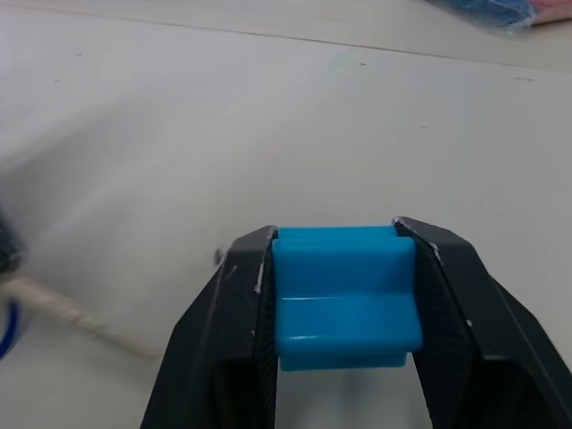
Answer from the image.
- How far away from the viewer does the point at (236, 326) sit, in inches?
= 2.5
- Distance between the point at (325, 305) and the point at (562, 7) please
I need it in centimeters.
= 36.6
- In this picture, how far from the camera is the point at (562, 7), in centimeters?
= 31.2
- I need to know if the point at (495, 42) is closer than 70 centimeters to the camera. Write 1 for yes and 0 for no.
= 1
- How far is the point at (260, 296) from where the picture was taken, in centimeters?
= 6.7
